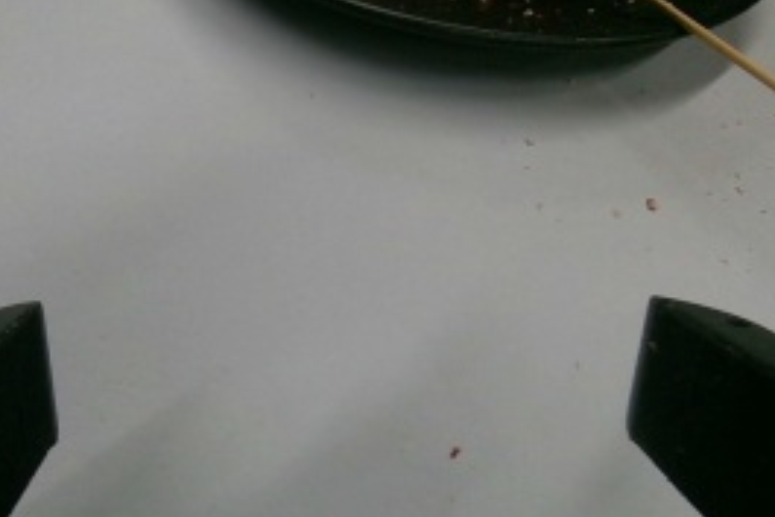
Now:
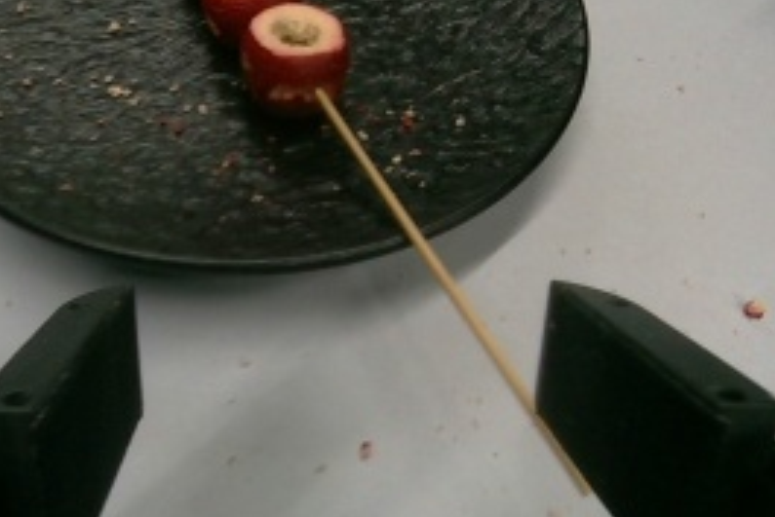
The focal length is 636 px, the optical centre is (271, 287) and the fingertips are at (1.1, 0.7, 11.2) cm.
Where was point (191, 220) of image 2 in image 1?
out of view
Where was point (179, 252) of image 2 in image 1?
[438, 15]
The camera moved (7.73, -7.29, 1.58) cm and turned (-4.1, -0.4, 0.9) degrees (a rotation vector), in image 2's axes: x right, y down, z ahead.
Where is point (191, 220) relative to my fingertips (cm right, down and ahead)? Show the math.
Same point in image 1: out of view, so can't triangulate
Depth ≈ 15.1 cm
Right of the camera = (x - centre x) · depth / focal length = (191 - 271) · 15.1 / 636 = -1.9 cm
Down from the camera = (y - centre y) · depth / focal length = (220 - 287) · 15.1 / 636 = -1.6 cm
Offset = (right, down, depth) - fingertips = (-1.9, -1.6, 15.1) - (1.1, 0.7, 11.2) = (-3.0, -2.3, 3.9) cm
Between the fingers? no
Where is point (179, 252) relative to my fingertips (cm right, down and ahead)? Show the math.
Same point in image 1: (438, 15)
Lens distortion: small
With the camera's turn undone = (438, 15) rotated by (4.1, 0.4, -0.9) degrees = (444, -44)
Shift in y = -44 - 252 = -296 px
Pixels from centre = -44 - 287 = -331 px
Depth = (focal length · move down - pixels from centre · move ahead) / shift = (636 · (-7.29) - (-331) · 1.58) / (-296) = (-4636.44 - (-522.98)) / (-296) = -4113.46 / (-296) = 13.9 cm
Right of the camera = (x - centre x) · depth / focal length = (179 - 271) · 13.9 / 636 = -2.0 cm
Down from the camera = (y - centre y) · depth / focal length = (252 - 287) · 13.9 / 636 = -0.8 cm
Offset = (right, down, depth) - fingertips = (-2.0, -0.8, 13.9) - (1.1, 0.7, 11.2) = (-3.1, -1.5, 2.7) cm
Between the fingers? no
